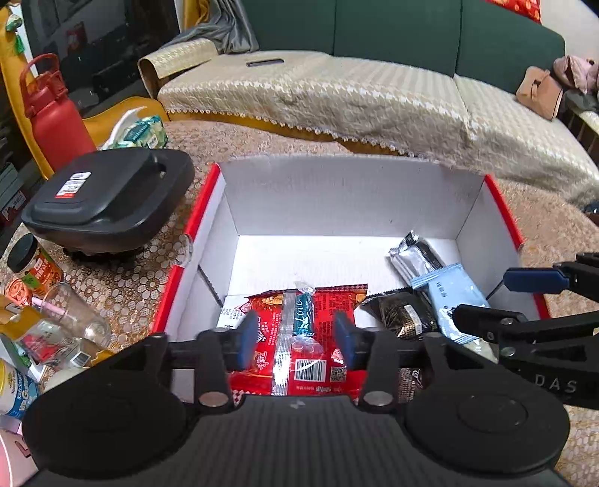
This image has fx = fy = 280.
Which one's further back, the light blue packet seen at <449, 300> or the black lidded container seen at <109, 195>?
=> The black lidded container
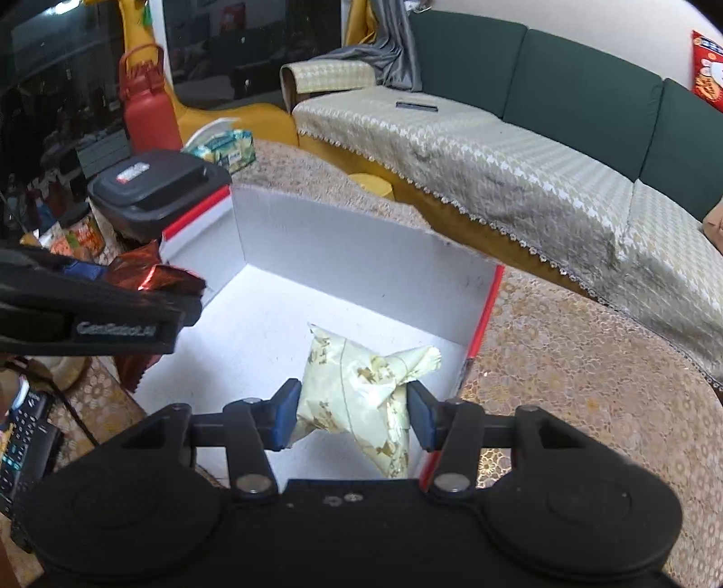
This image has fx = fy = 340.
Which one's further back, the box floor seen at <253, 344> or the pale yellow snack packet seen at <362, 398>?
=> The box floor
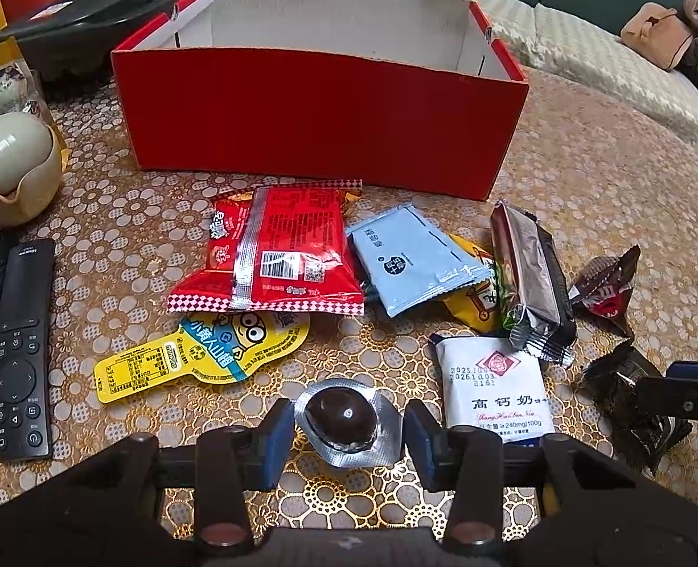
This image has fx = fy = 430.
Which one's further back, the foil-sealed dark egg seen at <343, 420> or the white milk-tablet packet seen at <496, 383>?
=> The white milk-tablet packet
